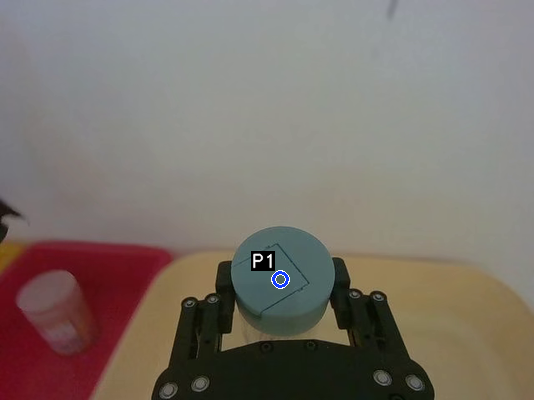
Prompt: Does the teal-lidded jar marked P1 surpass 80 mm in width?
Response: No

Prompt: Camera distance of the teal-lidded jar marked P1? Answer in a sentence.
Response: The camera is 157 mm from the teal-lidded jar marked P1.

